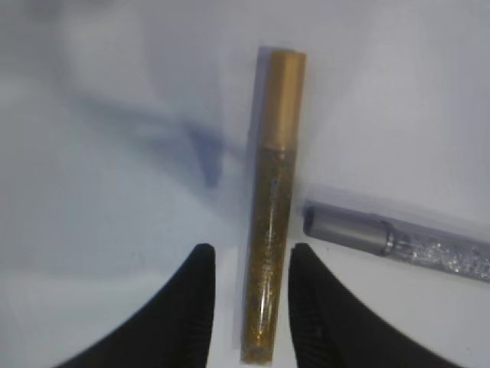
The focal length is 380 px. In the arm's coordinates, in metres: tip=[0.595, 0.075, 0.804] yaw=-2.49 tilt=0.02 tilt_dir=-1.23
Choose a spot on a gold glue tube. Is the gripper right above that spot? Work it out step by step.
Gold glue tube: at (276, 153)
Spot straight below the gripper: (251, 228)
Offset right in the image ≈ 0.009 m
Offset up in the image ≈ 0.031 m
Image right, in the arm's axes = (cos(yaw), sin(yaw)) = (cos(-2.49), sin(-2.49)) = (-0.795, -0.606)
Image up, in the arm's axes = (-sin(yaw), cos(yaw)) = (0.606, -0.795)
Move = offset right × image right + offset up × image up = 0.009 × (-0.795, -0.606) + 0.031 × (0.606, -0.795) = (0.012, -0.030) m
Target = tip + move = (0.595, 0.075) + (0.012, -0.030) = (0.607, 0.045) m
Distance to move = √(0.012² + (-0.030)²) = 0.032 m
Lined up (within 0.02 m)? 0.032 ≥ 0.02, so no
